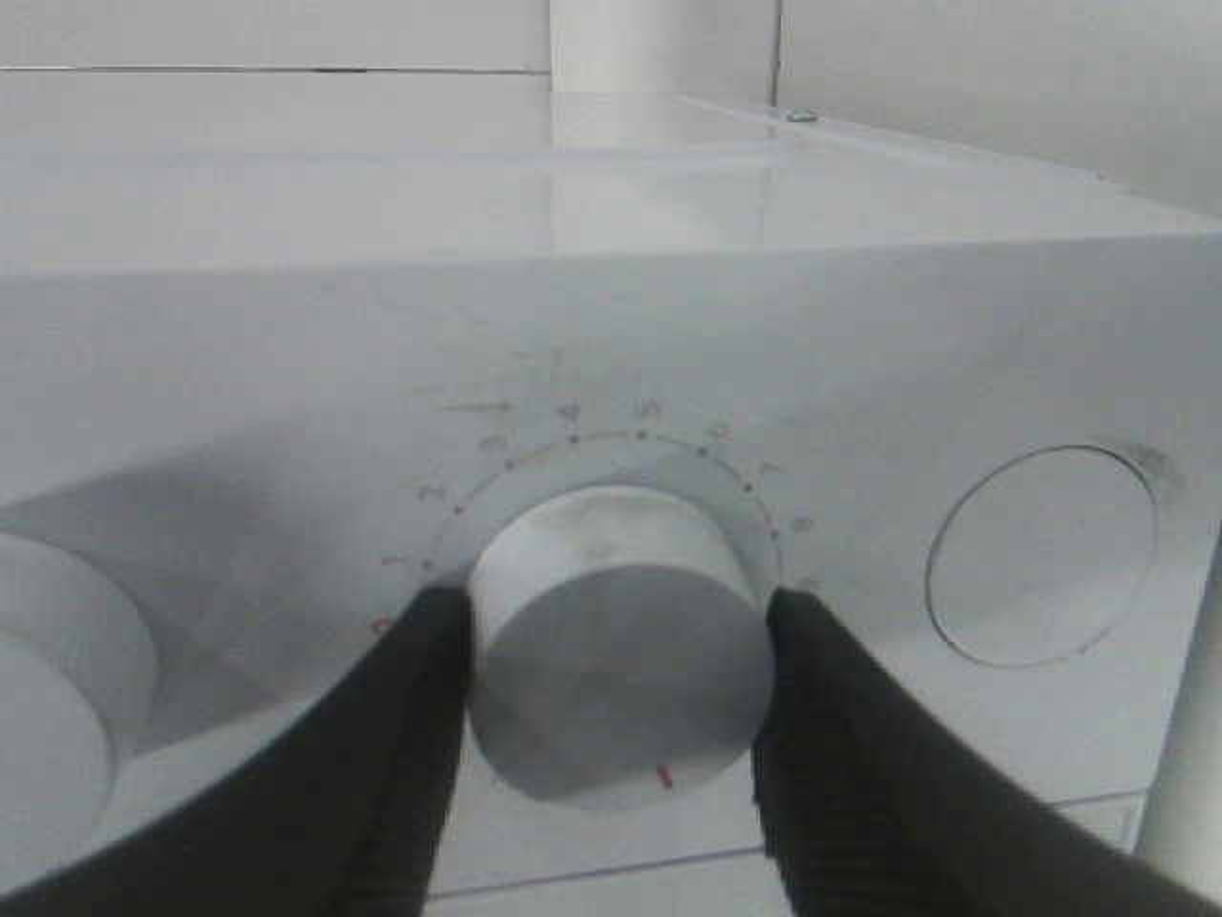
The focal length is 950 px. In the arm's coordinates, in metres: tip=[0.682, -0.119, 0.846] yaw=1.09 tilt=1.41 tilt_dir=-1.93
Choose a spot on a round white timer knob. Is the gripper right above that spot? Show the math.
Round white timer knob: pixel (621, 692)
Spot straight below the gripper: (612, 673)
Offset right in the image ≈ 0.011 m
Offset up in the image ≈ 0.007 m
Image right, in the arm's axes = (cos(yaw), sin(yaw)) = (cos(1.09), sin(1.09)) = (0.462, 0.887)
Image up, in the arm's axes = (-sin(yaw), cos(yaw)) = (-0.887, 0.462)
Move = offset right * image right + offset up * image up = 0.011 * (0.462, 0.887) + 0.007 * (-0.887, 0.462) = (-0.001, 0.013) m
New position = tip + move = (0.682, -0.119) + (-0.001, 0.013) = (0.681, -0.106) m
Distance to move = sqrt((-0.001)^2 + 0.013^2) = 0.013 m
Lined up (within 0.02 m)? 0.013 < 0.02, so yes
